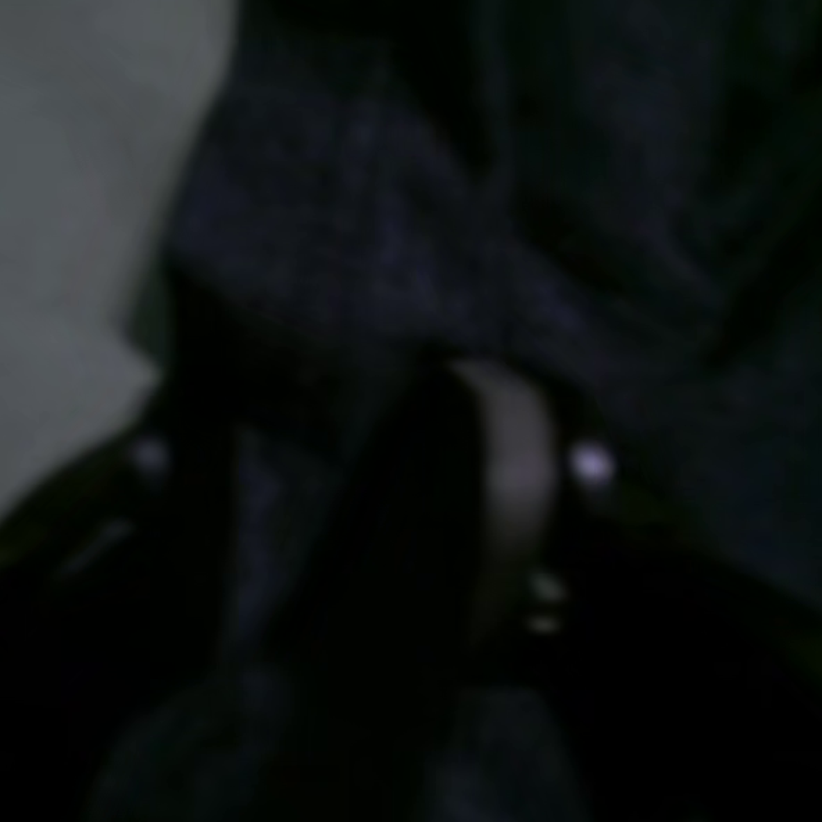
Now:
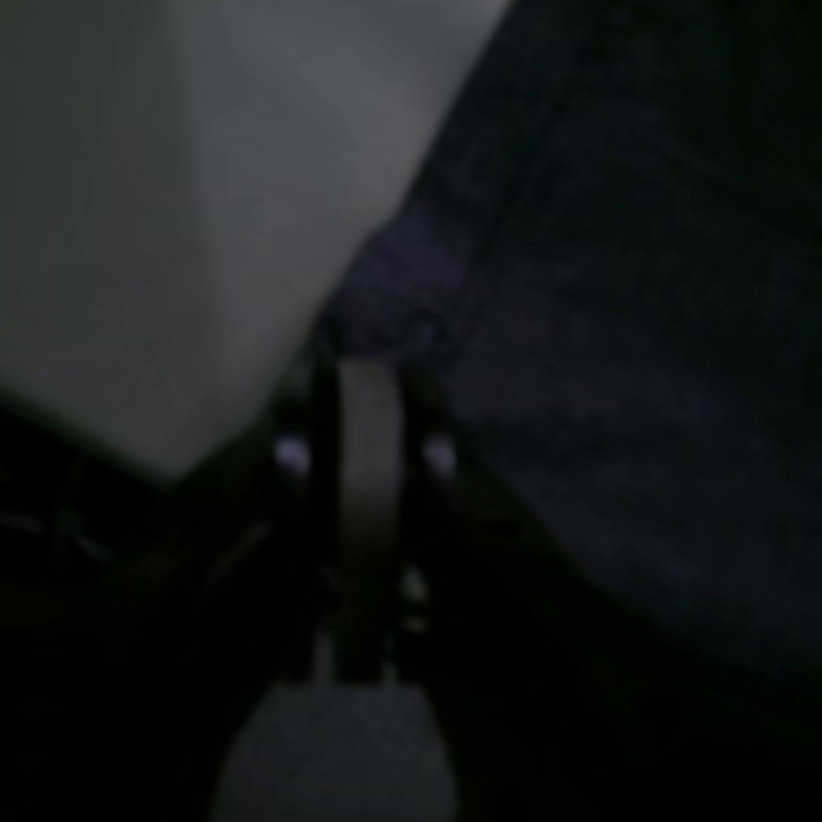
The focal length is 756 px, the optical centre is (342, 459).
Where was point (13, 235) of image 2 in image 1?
out of view
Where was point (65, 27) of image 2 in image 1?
out of view
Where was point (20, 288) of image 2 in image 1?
out of view
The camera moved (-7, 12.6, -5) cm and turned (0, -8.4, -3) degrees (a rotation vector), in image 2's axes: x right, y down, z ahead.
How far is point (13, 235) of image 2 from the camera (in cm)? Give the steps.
Same point in image 1: out of view, so can't triangulate
Depth ≈ 17.7 cm
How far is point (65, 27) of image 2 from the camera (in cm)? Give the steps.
Same point in image 1: out of view, so can't triangulate
Depth ≈ 17.5 cm
